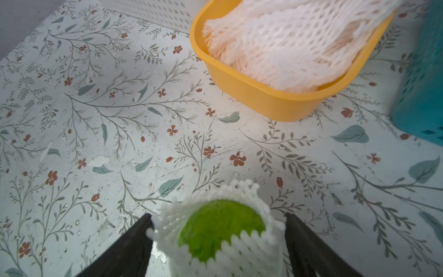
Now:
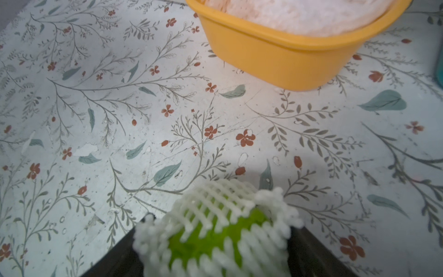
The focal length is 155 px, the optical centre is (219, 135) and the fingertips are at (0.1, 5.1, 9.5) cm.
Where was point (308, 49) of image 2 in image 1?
[285, 101]
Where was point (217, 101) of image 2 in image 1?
[215, 125]
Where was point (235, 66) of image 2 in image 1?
[232, 96]
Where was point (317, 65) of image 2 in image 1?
[294, 108]
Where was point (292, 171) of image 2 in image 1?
[274, 189]
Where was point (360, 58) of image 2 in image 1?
[336, 96]
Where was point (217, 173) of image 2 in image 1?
[213, 188]
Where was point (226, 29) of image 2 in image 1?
[224, 74]
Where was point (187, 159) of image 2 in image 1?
[188, 174]
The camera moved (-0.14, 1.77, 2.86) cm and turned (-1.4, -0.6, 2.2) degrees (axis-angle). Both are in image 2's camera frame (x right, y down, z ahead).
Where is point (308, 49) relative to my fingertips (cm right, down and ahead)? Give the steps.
In image 1: (285, 101)
Lens distortion: small
Without the rotation = (285, 101) rotated by (1.4, 0.6, -2.2) degrees = (286, 94)
Parallax in y = 94 - 49 = 45 px
Pixels from centre = 94 - 135 = -41 px
Depth = (focal length × move down - pixels from centre × move ahead) / parallax = (155 × 1.77 - (-41) × 2.86) / 45 = (274.35 - (-117.26)) / 45 = 391.61 / 45 = 8.7 cm
Right of the camera ≈ 5.0 cm
Down from the camera ≈ -4.5 cm
From the fingertips = (right, down, depth) - fingertips = (5.0, -4.5, 8.7) - (0.1, 5.1, 9.5) = (4.9, -9.6, -0.8) cm
Between the fingers? no
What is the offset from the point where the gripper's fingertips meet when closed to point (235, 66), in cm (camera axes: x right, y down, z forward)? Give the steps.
In image 1: (232, 96)
Lens distortion: small
Without the rotation = (232, 96) rotated by (1.4, 0.6, -2.2) degrees = (232, 91)
Parallax in y = 91 - 66 = 25 px
Pixels from centre = 91 - 135 = -44 px
Depth = (focal length × move down - pixels from centre × move ahead) / parallax = (155 × 1.77 - (-44) × 2.86) / 25 = (274.35 - (-125.84)) / 25 = 400.19 / 25 = 16.0 cm
Right of the camera ≈ 1.7 cm
Down from the camera ≈ -6.7 cm
From the fingertips = (right, down, depth) - fingertips = (1.7, -6.7, 16.0) - (0.1, 5.1, 9.5) = (1.6, -11.8, 6.5) cm
Between the fingers? no
